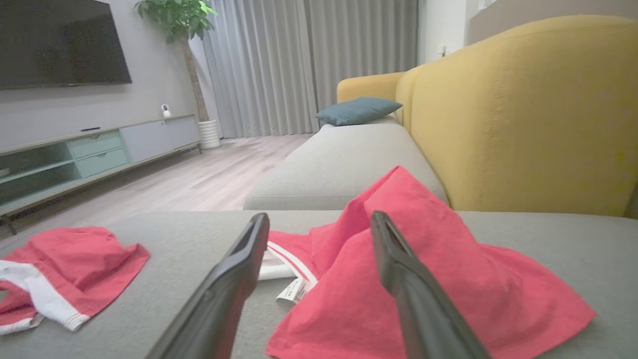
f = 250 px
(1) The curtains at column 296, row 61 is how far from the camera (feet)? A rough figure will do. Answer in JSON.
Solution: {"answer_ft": 12}
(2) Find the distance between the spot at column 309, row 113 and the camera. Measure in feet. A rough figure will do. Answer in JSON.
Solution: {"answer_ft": 13}
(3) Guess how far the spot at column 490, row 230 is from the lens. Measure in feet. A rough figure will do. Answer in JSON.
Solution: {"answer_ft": 1}
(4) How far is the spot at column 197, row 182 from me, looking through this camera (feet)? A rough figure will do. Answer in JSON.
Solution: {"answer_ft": 7}
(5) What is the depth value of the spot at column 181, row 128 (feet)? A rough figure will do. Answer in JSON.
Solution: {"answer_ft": 9}
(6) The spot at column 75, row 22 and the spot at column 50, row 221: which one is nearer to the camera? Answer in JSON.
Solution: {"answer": "spot at column 50, row 221"}
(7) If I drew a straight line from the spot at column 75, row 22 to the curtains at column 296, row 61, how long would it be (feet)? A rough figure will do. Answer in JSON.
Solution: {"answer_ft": 8}
